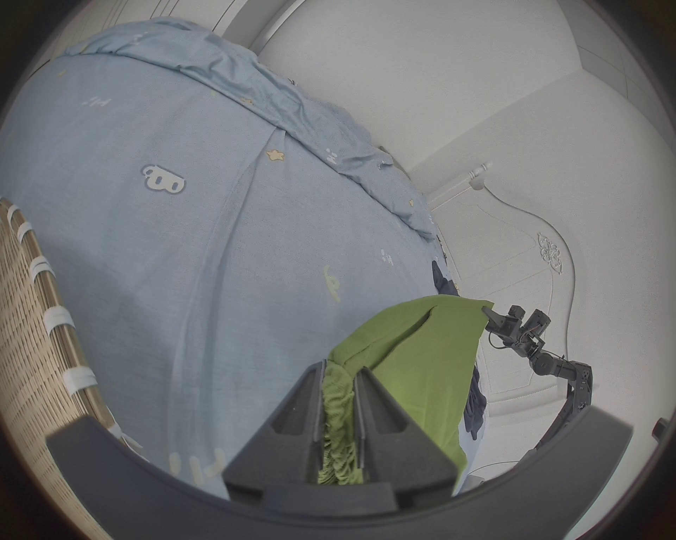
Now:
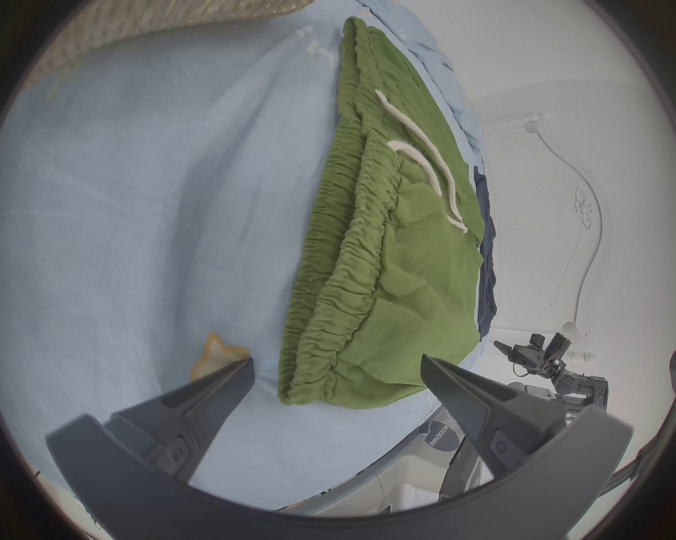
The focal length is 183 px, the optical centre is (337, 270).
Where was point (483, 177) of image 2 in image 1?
[445, 278]
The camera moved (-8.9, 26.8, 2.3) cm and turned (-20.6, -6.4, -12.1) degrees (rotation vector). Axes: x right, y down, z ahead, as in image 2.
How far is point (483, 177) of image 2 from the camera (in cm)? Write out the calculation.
Match in image 1: (445, 278)
Lens distortion: too large to triangulate
Depth by eye ≈ 52.9 cm
